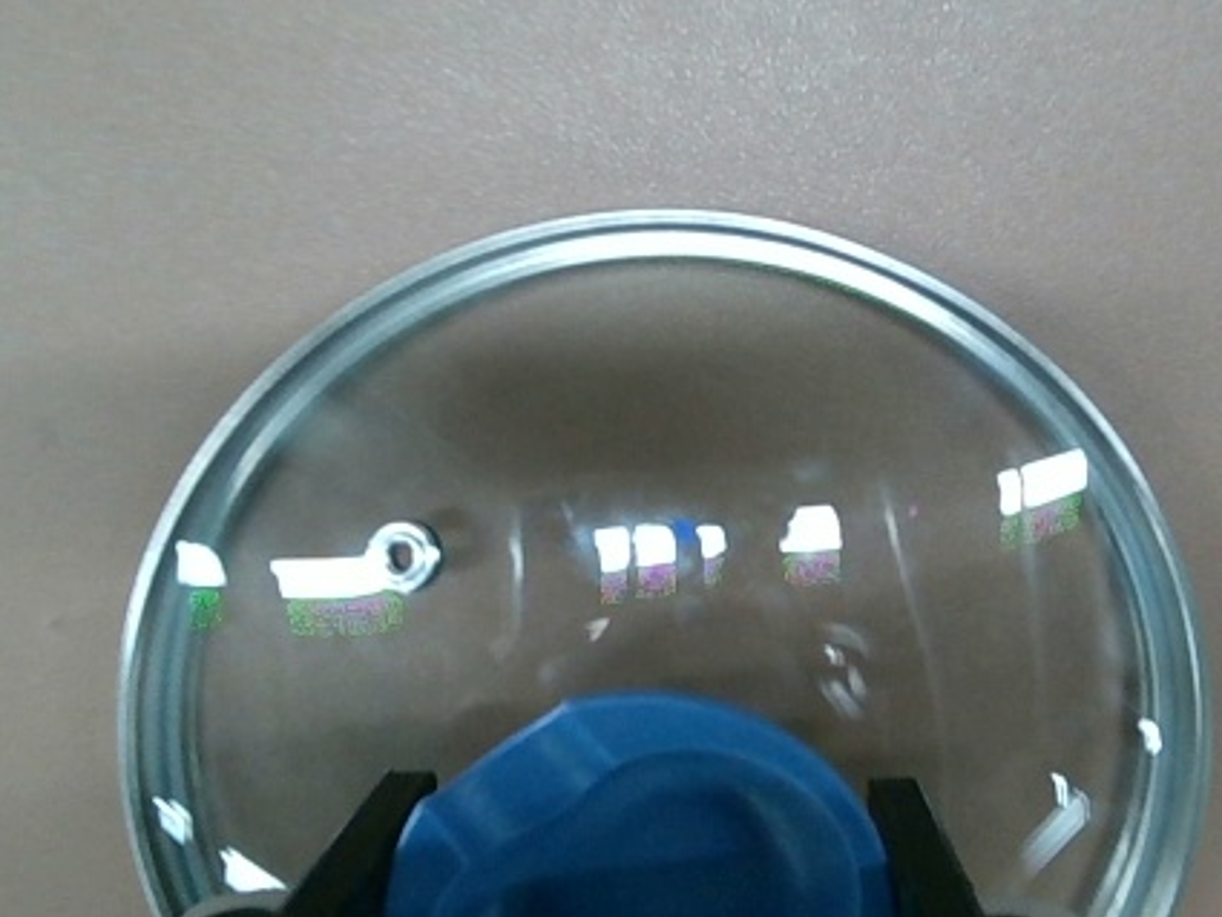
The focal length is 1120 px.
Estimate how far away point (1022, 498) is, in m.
0.176
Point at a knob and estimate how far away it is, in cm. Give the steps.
Pixel: (631, 866)
Opposite edges: (389, 886), (889, 886)
Size in pixels = 889 - 389 = 500 px
Real size ≈ 6.1 cm
Distance from the camera = focal length * real size / size in pixels = 1120 * 6.1 / 500 = 13.7 cm
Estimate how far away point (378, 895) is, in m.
0.136
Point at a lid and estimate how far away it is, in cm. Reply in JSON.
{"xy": [659, 449], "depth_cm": 17.4}
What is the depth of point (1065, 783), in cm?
18.3
